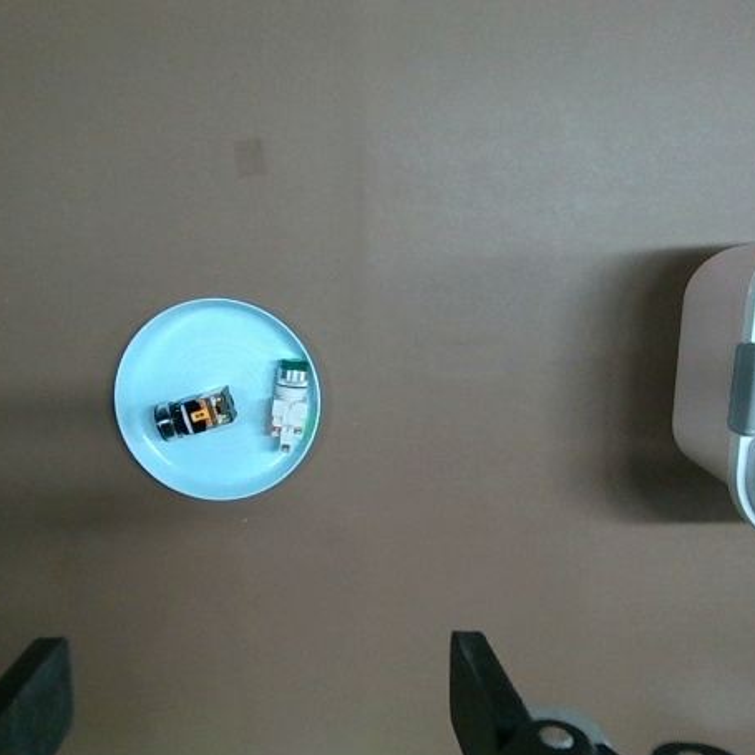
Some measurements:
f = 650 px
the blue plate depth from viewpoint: 58.3 centimetres.
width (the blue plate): 18.6 centimetres.
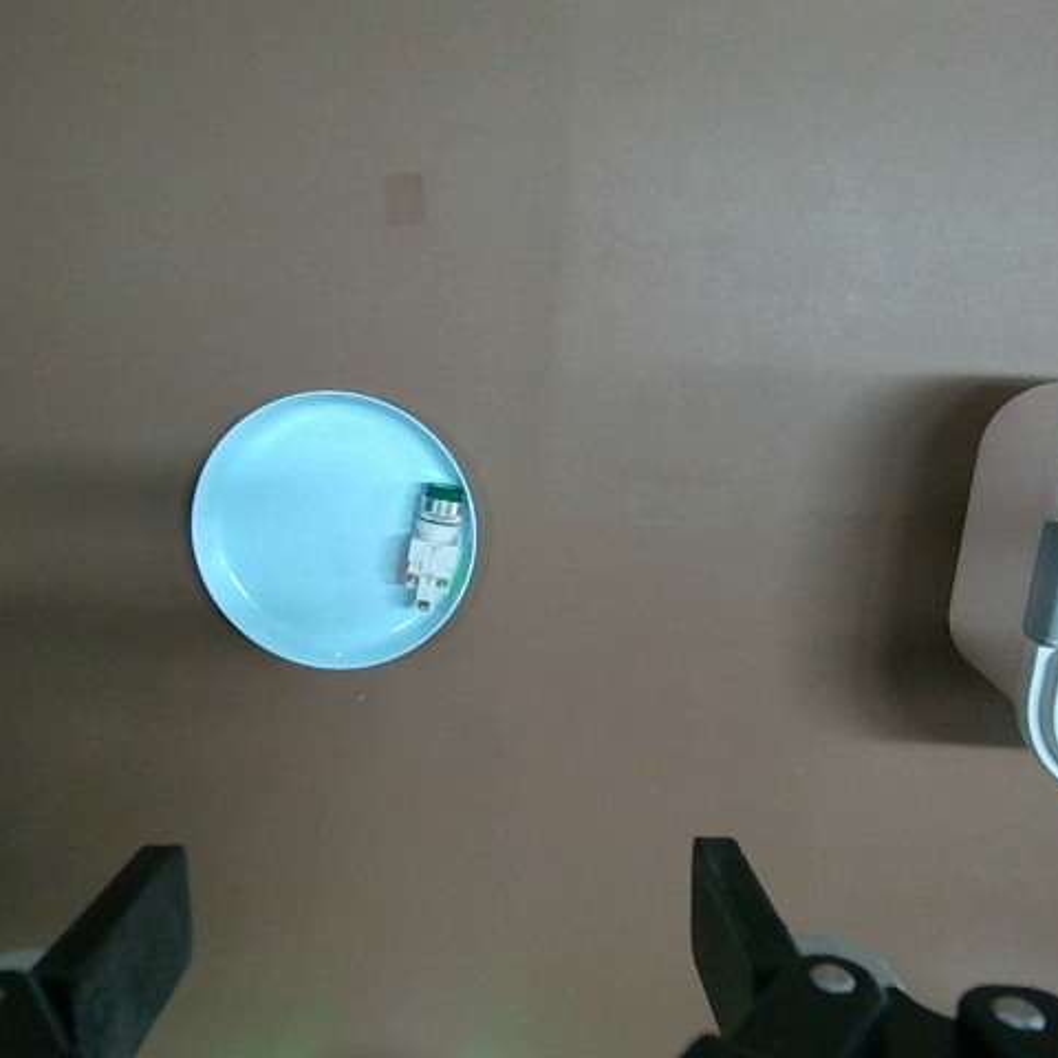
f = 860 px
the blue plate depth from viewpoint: 56.3 centimetres.
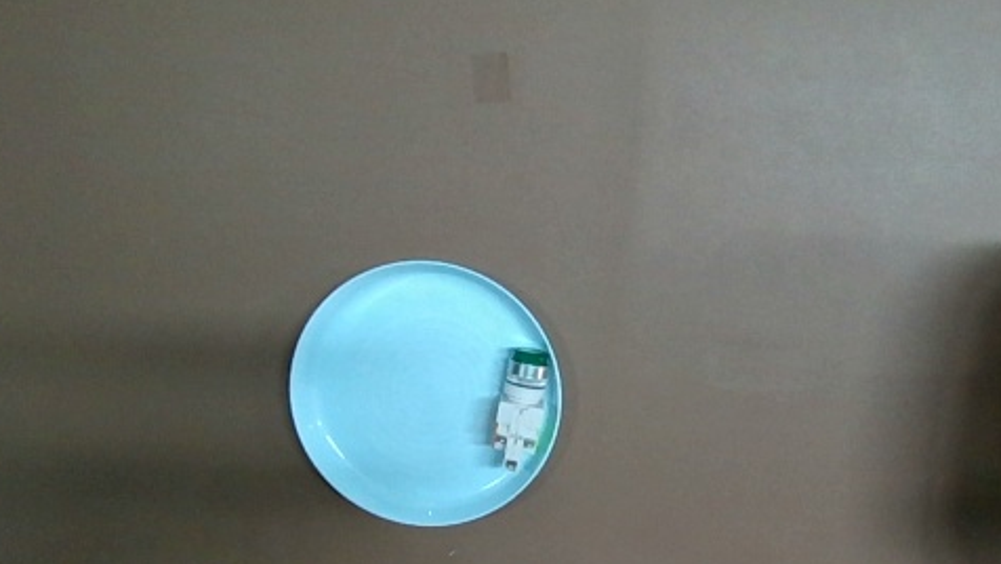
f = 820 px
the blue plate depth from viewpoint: 56.3 centimetres.
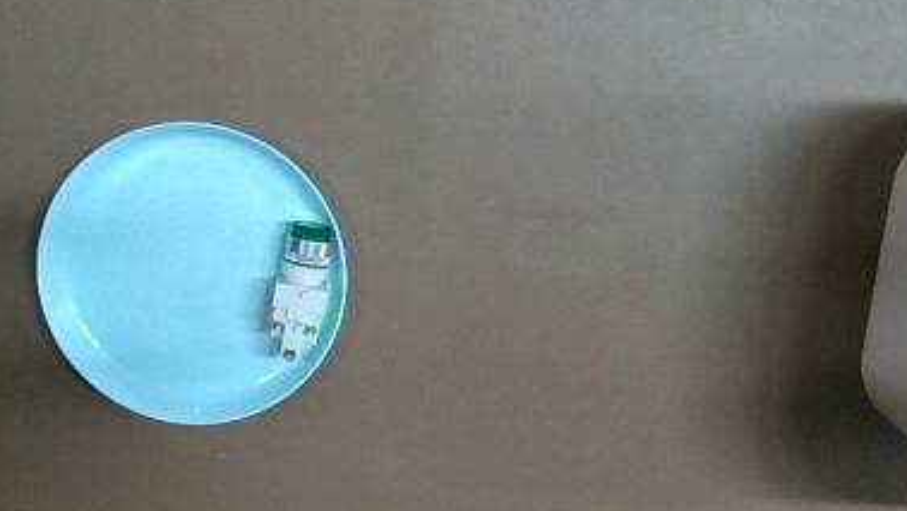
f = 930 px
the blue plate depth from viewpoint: 56.3 centimetres.
